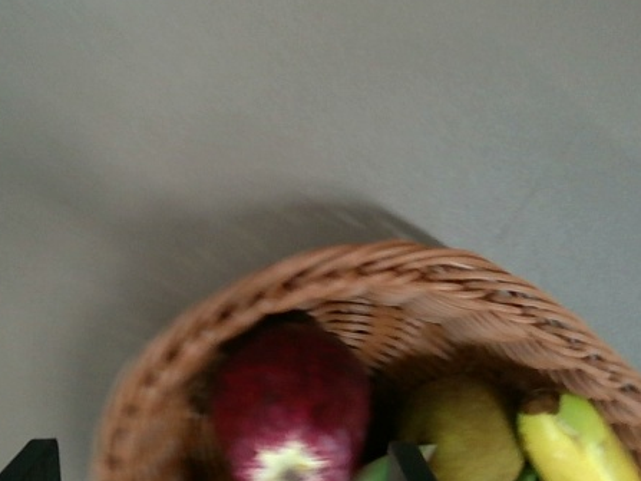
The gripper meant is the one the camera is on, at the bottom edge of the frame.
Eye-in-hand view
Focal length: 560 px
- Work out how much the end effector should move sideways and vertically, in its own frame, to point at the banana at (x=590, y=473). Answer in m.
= right by 0.154, down by 0.035
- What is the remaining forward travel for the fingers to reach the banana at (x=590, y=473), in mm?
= 73
